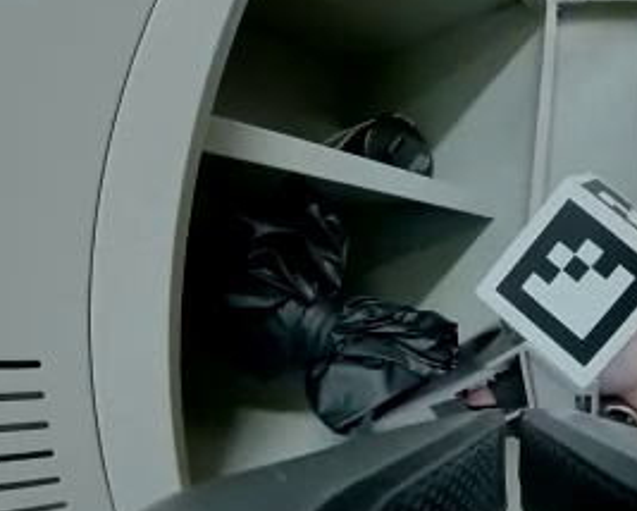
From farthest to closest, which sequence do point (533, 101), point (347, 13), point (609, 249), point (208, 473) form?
point (347, 13), point (533, 101), point (208, 473), point (609, 249)

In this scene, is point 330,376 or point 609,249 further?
point 330,376

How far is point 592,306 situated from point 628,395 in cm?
6.6

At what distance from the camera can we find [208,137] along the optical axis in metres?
0.204

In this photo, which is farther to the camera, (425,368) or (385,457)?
(425,368)

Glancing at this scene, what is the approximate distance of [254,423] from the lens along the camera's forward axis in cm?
30.5

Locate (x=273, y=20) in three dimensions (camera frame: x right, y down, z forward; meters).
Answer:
(-0.089, -0.324, 0.492)

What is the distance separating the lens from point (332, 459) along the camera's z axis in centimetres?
8.1

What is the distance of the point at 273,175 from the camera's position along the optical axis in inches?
9.74

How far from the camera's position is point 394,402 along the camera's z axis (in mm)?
205

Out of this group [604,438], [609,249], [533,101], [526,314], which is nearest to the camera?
[604,438]

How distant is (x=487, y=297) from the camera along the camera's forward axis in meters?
0.144

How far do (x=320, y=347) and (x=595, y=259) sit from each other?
0.173 meters

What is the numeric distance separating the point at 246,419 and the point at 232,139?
221 mm

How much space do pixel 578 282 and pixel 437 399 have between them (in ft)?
0.324

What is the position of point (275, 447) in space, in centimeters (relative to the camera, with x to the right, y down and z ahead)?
(-4.0, 13.9, 27.1)

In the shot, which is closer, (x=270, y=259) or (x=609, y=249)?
(x=609, y=249)

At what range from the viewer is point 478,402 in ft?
0.552

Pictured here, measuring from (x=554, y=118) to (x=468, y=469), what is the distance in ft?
0.976

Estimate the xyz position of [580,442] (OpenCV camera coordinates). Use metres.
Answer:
(0.057, 0.048, 0.065)

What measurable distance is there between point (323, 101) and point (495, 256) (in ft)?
1.354

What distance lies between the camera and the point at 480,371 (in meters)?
0.160

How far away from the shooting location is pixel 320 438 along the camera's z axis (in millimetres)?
286
